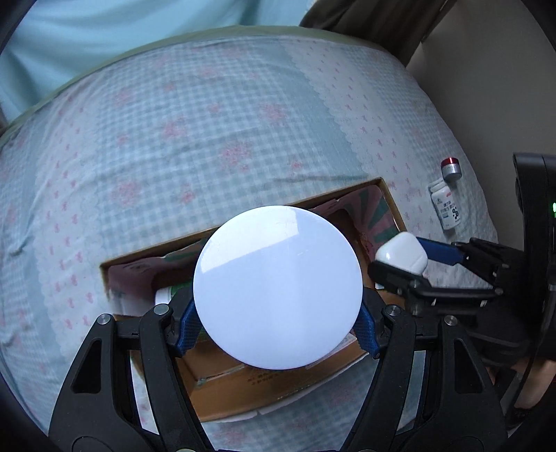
Query: Now find how far the open cardboard box at pixel [389, 200] is from the round white-lidded jar at pixel [277, 287].
Options: 28.7 cm | 19.6 cm
Result: 19.6 cm
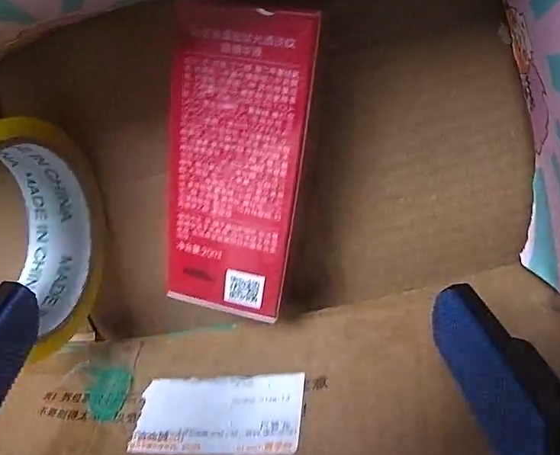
Query: Now find how far the spot at pixel [421, 329] is from the red carton at pixel [239, 152].
Options: 27.0 cm | 8.6 cm | 15.3 cm
Result: 8.6 cm
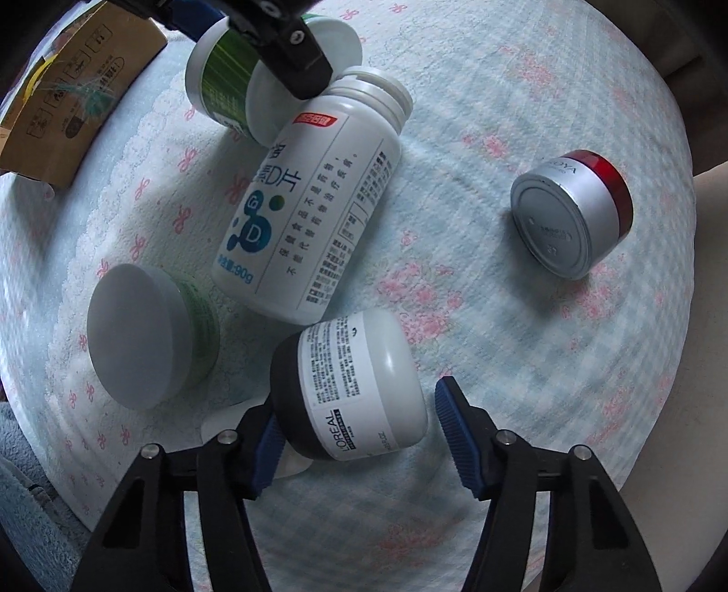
Query: Now find how far the pale green jar at pixel [146, 332] is from the white supplement bottle at pixel [313, 206].
Options: 3.5 cm | 1.6 cm | 15.4 cm | 7.3 cm
Result: 7.3 cm
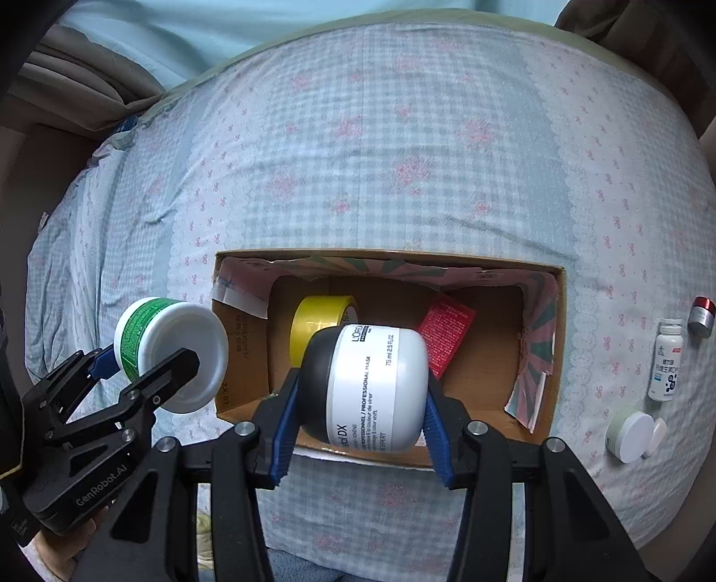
Query: Now find how far the red carton at pixel [445, 331] is from the pale blue checked cover at pixel [402, 157].
Options: 10.2 cm | 5.2 cm | 2.6 cm | 20.1 cm
Result: 20.1 cm
